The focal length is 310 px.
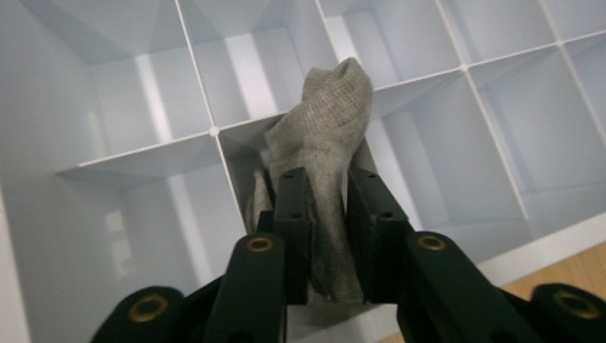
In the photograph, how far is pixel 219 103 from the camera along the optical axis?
17.4cm

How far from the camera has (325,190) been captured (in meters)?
0.091

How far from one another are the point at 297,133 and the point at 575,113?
0.520ft

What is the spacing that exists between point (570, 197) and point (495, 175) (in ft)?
0.127

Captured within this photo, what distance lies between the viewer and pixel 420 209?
184mm

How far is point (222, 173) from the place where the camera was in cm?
16.9

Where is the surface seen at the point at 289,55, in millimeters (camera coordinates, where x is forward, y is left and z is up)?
(186, 8, 70)

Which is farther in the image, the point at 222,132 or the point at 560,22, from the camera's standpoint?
the point at 560,22

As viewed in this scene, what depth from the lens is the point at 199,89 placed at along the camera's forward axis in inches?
6.86

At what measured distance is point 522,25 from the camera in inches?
6.84

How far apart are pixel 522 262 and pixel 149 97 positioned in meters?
0.184

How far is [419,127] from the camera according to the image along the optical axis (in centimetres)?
19.0

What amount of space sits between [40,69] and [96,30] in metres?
0.037

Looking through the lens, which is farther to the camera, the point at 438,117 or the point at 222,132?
the point at 438,117

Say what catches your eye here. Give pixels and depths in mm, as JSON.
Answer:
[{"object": "divider", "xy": [145, 159], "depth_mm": 124}, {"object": "grey sock", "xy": [325, 129], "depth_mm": 91}]

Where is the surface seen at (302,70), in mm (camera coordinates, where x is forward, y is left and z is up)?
(185, 0, 60)

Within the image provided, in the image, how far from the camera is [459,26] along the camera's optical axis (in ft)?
0.689

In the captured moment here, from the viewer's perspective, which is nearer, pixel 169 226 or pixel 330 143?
pixel 330 143
